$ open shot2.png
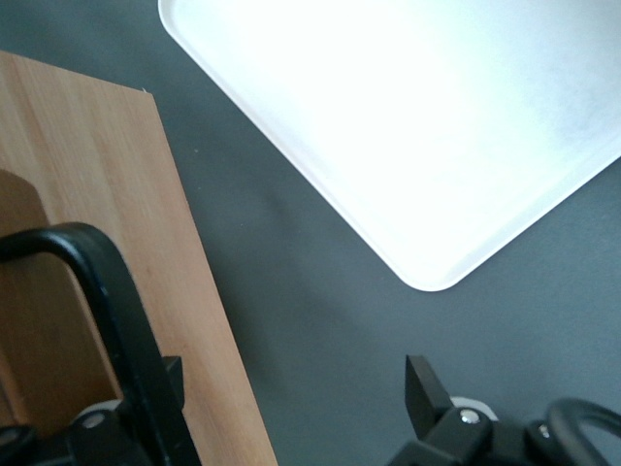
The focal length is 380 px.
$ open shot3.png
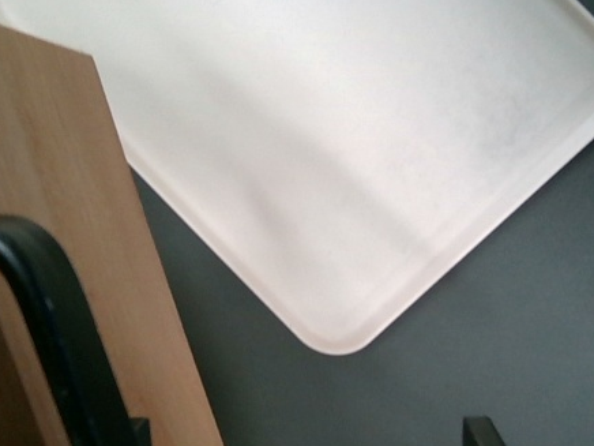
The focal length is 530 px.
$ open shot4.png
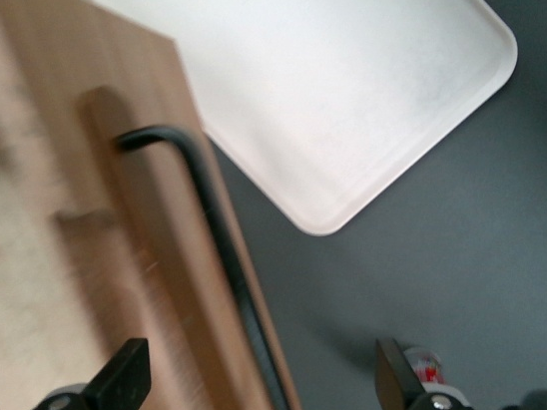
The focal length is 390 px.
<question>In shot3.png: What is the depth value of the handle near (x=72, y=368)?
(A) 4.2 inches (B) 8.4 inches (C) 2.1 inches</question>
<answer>A</answer>
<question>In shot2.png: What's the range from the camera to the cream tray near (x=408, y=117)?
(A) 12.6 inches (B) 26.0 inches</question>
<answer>A</answer>
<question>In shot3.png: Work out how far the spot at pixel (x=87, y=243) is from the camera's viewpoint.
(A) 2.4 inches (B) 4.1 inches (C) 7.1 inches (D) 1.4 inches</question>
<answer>C</answer>
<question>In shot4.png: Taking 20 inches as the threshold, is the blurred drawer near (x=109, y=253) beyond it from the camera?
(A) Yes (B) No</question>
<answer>B</answer>
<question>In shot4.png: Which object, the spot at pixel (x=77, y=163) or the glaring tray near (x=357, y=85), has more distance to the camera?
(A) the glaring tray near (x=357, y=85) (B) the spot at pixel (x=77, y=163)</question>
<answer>A</answer>
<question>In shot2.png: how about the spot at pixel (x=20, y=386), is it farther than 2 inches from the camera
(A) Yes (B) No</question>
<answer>A</answer>
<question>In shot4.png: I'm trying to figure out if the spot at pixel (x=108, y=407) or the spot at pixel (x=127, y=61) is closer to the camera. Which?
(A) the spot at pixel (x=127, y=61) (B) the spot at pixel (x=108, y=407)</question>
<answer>B</answer>
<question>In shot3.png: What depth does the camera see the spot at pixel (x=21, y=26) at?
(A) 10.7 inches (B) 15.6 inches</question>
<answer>B</answer>
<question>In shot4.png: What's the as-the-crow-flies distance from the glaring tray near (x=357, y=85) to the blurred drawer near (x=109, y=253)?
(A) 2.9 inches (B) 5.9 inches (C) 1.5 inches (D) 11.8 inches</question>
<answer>D</answer>
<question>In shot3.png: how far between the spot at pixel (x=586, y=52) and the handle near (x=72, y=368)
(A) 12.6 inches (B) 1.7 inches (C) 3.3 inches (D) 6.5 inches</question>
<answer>A</answer>
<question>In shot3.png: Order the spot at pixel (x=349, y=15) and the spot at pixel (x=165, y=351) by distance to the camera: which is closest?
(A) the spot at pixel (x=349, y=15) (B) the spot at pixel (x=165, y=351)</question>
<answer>B</answer>
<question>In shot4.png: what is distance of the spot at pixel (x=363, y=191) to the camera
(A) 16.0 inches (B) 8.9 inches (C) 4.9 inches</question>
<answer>A</answer>
